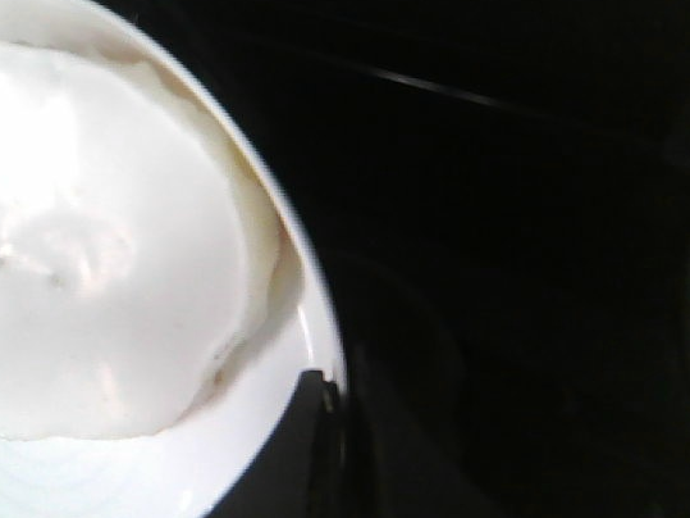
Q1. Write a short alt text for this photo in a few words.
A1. White item in a dish on a dark surface

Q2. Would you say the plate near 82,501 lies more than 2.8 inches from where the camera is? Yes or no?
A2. Yes.

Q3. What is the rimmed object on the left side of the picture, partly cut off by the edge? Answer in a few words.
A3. A white dish

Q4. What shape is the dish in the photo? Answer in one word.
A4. Round

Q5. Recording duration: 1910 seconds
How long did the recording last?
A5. The recording lasted 1910 seconds.

